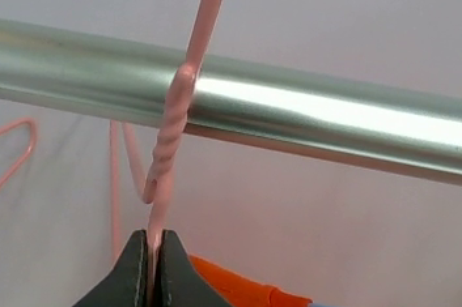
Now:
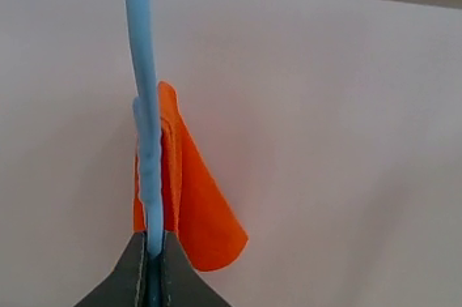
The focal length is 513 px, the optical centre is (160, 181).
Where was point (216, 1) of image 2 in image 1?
hidden
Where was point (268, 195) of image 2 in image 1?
[375, 280]
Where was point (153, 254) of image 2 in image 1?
on the gripper
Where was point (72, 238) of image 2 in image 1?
out of view
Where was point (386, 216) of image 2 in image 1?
out of view
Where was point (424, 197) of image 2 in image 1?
out of view
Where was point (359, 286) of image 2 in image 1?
out of view
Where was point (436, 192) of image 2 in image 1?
out of view
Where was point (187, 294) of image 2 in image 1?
on the gripper
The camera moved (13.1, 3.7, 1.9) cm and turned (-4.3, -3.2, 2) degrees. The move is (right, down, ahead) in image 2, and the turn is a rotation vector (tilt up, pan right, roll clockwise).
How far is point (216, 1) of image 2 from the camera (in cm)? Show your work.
Same point in image 1: hidden, so can't triangulate
Depth by eye ≈ 32.6 cm
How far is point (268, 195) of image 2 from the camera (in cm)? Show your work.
Same point in image 1: (375, 280)
Lens distortion: small
With the camera's turn undone = (375, 280) rotated by (4.3, 3.2, -2) degrees = (410, 234)
Shift in x = 410 − 268 = 142 px
Pixels from centre = 410 − 160 = 250 px
Depth = (focal length × move right − pixels from centre × move ahead) / shift = (513 × 13.1 − 250 × 1.9) / 142 = (6720.3 − 475) / 142 = 6245.3 / 142 = 44.0 cm
